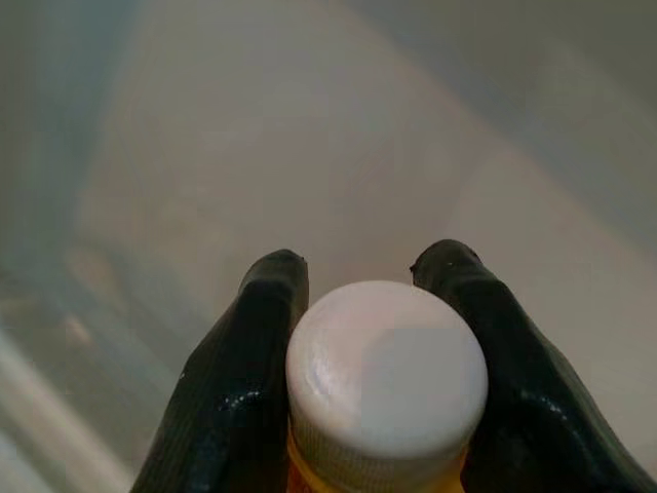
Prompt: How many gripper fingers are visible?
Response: Two fingers

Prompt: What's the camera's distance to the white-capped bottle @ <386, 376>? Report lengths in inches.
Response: 2.3 inches.

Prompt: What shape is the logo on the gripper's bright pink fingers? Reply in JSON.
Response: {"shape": null, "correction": "The gripper's fingers are black, not bright pink, and no logo is visible on them."}

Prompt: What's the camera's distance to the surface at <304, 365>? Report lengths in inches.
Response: 2.4 inches.

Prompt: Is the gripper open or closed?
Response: The gripper is partly closed, with its fingers on either side of a bottle.

